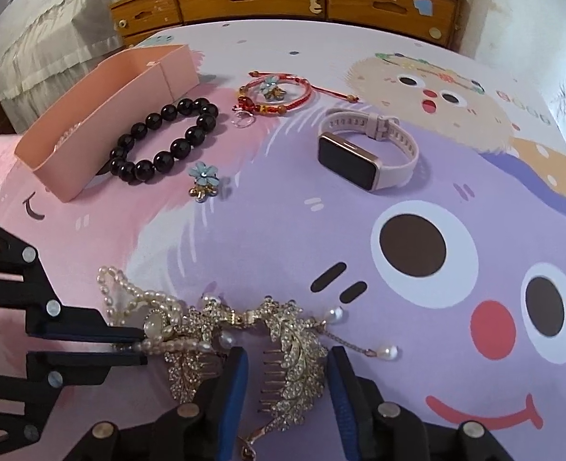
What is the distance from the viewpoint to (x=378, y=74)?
255 millimetres

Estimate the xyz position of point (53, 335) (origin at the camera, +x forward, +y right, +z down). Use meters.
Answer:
(0.090, -0.100, 0.040)

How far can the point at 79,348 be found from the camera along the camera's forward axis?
0.13m

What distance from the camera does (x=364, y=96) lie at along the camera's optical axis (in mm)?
231

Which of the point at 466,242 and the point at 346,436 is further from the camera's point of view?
the point at 466,242

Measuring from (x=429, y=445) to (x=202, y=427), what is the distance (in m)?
0.06

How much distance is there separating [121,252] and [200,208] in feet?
0.19

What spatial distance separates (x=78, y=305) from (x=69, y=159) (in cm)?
11.7

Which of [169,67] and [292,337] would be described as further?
[169,67]

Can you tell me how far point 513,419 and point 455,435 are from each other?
90mm

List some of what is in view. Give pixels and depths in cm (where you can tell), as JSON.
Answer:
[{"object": "counter", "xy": [333, 247], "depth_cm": 15.3}, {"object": "black bead bracelet", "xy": [164, 140]}, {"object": "small blue flower earring", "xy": [203, 180], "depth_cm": 17.3}, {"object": "red cord bracelet", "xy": [276, 109]}, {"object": "pink smart band", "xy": [368, 149]}, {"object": "pink open box", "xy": [105, 113], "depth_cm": 19.3}]

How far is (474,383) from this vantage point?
107mm

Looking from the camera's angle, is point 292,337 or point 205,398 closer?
point 205,398

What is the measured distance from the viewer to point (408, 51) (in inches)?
11.64

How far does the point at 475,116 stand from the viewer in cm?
21.8

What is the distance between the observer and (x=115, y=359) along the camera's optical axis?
0.11 m

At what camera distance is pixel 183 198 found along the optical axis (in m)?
0.18

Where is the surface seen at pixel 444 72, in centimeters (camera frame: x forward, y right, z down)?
(26.7, 18.4, -19.5)
